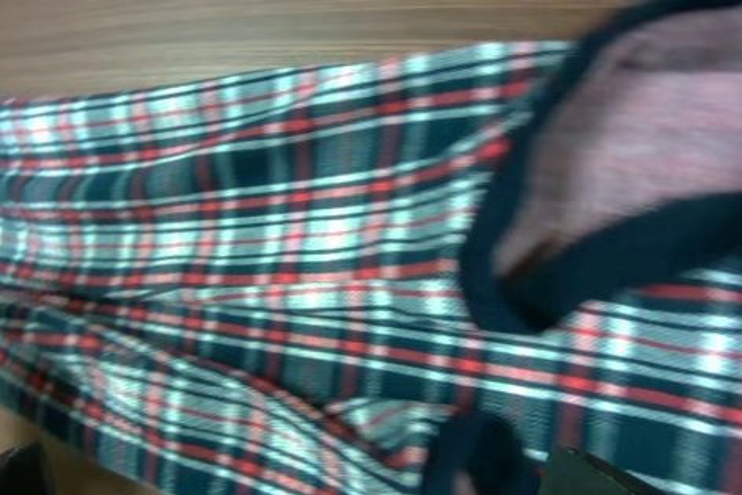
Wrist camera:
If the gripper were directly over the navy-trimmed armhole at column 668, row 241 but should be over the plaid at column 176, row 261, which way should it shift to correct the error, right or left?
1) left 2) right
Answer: 1
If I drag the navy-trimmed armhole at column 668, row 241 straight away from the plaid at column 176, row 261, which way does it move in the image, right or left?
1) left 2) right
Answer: 2
